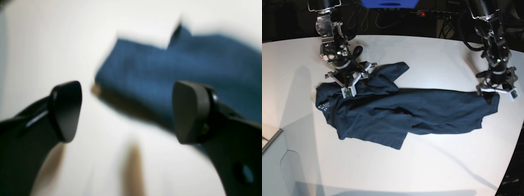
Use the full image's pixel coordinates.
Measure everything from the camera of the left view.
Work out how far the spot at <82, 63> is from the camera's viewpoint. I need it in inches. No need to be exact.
About 8 inches.
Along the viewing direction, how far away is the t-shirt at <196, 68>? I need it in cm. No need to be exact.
About 21 centimetres.
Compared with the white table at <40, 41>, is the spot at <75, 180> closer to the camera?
Yep.
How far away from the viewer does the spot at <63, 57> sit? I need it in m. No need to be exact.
About 0.21 metres.
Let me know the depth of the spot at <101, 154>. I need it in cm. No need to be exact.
About 17 centimetres.
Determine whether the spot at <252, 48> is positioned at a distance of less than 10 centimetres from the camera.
Nope.
